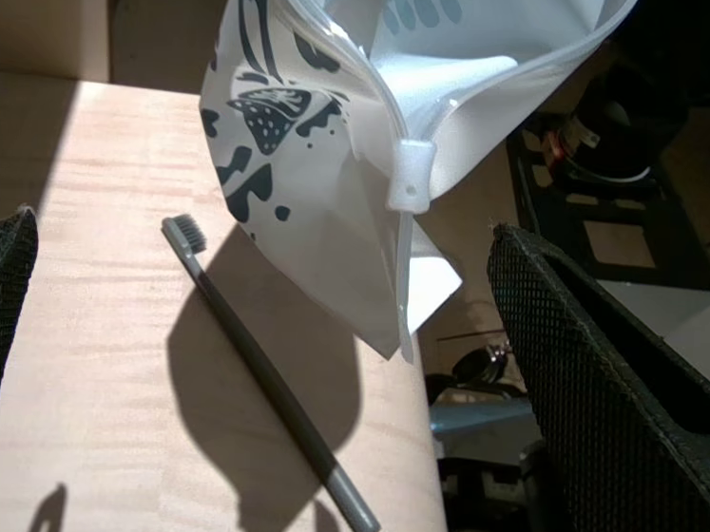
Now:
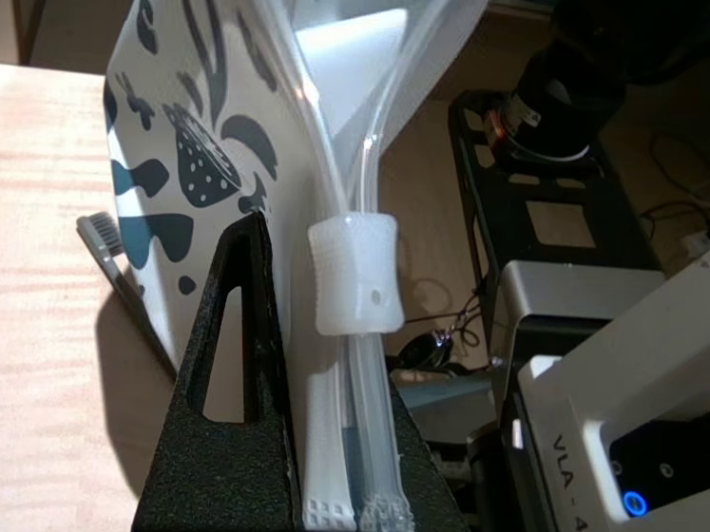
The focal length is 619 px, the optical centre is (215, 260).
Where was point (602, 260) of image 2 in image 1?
[661, 280]
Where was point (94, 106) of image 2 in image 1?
[175, 121]
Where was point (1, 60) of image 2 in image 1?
[93, 78]
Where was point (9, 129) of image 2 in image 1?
[100, 139]
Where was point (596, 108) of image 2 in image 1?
[656, 130]
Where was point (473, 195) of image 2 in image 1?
[530, 213]
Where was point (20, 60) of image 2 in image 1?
[109, 78]
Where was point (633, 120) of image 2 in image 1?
[703, 145]
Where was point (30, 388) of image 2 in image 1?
[121, 366]
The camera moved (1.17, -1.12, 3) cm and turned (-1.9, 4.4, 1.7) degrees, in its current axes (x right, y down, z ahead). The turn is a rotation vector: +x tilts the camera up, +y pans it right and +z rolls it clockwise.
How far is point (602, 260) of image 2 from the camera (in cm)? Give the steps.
Same point in image 1: (661, 280)
Lens distortion: small
Corrected for the turn = (661, 280) rotated by (1.9, -4.4, -1.7) degrees = (592, 247)
Disparity in y = 247 - 260 = -13 px
Pixels from centre = 247 - 260 = -13 px
Depth = (focal length · move down - pixels from centre · move ahead) / disparity = (619 · (-1.12) - (-13) · 3) / (-13) = (-693.28 - (-39)) / (-13) = -654.28 / (-13) = 50.3 cm
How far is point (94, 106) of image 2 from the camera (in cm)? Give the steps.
Same point in image 1: (175, 121)
Lens distortion: small
Corrected for the turn = (175, 121) rotated by (1.9, -4.4, -1.7) degrees = (122, 100)
Disparity in x = 122 - 94 = 28 px
Pixels from centre = 122 - 215 = -93 px
Depth = (focal length · move right - pixels from centre · move ahead) / disparity = (619 · 1.17 - (-93) · 3) / 28 = (724.23 - (-279)) / 28 = 1003.23 / 28 = 35.8 cm
